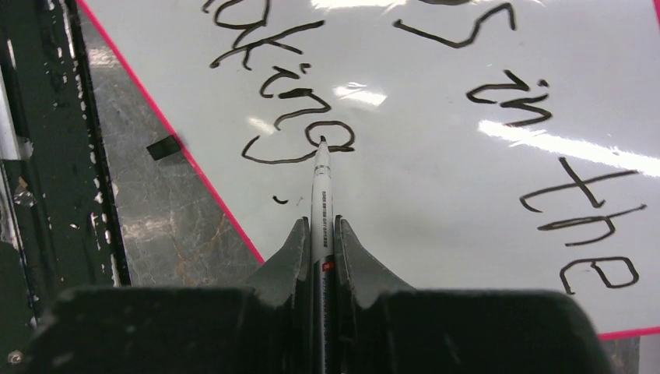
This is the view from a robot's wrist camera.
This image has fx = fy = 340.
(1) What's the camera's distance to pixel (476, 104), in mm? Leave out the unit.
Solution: 198
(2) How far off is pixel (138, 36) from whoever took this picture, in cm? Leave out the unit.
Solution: 23.9
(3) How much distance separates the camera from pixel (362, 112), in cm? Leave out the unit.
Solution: 21.9
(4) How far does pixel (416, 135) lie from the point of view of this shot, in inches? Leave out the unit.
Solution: 8.5
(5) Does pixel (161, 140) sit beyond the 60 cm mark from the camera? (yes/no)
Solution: No.
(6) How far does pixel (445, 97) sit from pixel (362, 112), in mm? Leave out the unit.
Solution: 52
